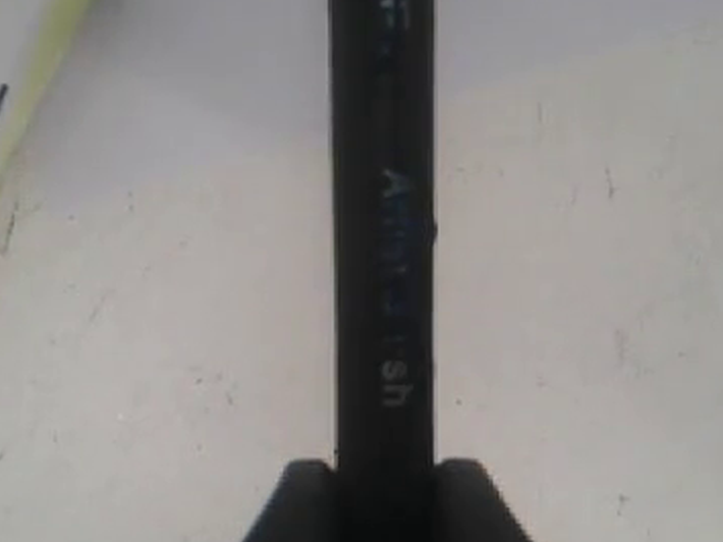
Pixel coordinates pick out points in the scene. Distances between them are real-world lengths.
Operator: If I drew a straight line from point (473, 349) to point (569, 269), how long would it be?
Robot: approximately 2.4 centimeters
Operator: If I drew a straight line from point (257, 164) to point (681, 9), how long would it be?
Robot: approximately 8.0 centimeters
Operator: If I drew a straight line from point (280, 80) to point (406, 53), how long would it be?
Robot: approximately 7.0 centimeters
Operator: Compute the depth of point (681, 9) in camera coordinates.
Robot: approximately 17.9 centimeters
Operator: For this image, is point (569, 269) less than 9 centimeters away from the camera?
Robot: no
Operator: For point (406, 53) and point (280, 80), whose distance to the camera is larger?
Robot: point (280, 80)
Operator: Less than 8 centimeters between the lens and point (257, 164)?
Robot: no
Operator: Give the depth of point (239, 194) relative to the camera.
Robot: approximately 17.3 centimeters
